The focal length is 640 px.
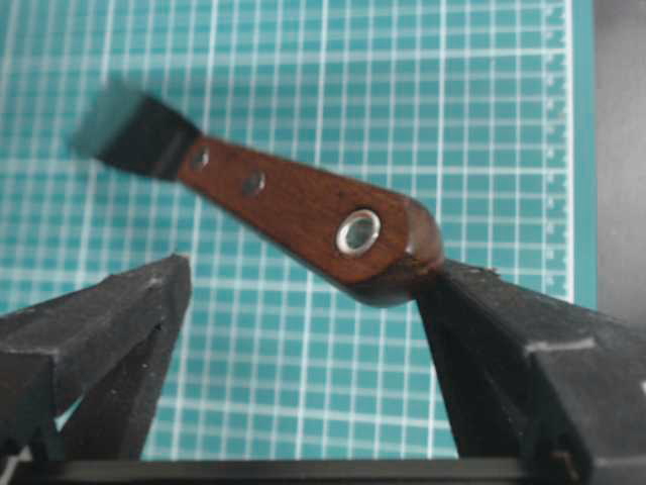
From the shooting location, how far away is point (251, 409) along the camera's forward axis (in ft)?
0.830

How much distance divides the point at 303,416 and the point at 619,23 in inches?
7.69

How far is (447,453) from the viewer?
0.772ft

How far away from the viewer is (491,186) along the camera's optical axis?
0.816ft

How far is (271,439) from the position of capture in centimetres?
25.0

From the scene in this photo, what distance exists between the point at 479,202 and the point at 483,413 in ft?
0.458

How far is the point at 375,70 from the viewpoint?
266 mm

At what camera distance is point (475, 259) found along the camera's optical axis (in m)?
0.244

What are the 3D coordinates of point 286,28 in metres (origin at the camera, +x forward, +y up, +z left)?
(0.276, 0.090, 0.011)

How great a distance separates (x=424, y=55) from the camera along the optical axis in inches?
10.33

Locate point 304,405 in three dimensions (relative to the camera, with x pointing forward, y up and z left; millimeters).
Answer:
(250, -65, 3)

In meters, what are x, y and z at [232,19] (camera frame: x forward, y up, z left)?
(0.281, 0.096, 0.034)

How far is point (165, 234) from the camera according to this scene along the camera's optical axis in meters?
0.272

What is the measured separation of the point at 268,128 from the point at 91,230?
8.9 cm

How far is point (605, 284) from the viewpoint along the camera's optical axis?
9.20 inches

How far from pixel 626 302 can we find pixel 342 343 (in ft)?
0.345

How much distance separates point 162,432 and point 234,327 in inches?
2.02

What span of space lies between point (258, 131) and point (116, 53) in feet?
0.258
